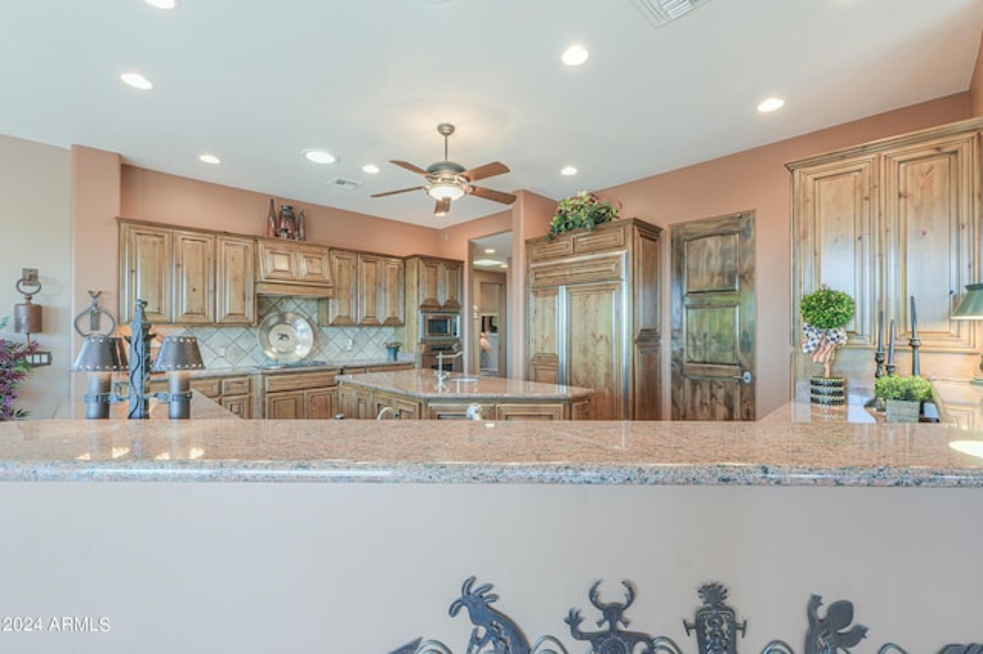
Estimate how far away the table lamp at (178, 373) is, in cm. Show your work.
Opposite edges: (193, 336), (169, 418)
True size ≈ 30.5 cm
Apparent size = √((193 - 169)² + (418 - 336)²) = 85 px
Focal length ≈ 430 px
Distance from the camera = focal length · true size / apparent size = 430 · 30.5 / 85 = 154.3 cm
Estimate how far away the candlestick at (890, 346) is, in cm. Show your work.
Opposite edges: (890, 319), (889, 375)
True size ≈ 29.5 cm
Apparent size = √((890 - 889)² + (375 - 319)²) = 56 px
Distance from the camera = focal length · true size / apparent size = 430 · 29.5 / 56 = 226.5 cm
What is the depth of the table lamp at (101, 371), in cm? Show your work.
Opposite edges: (116, 337), (86, 418)
True size ≈ 31.4 cm
Apparent size = √((116 - 86)² + (418 - 337)²) = 86 px
Distance from the camera = focal length · true size / apparent size = 430 · 31.4 / 86 = 157.0 cm
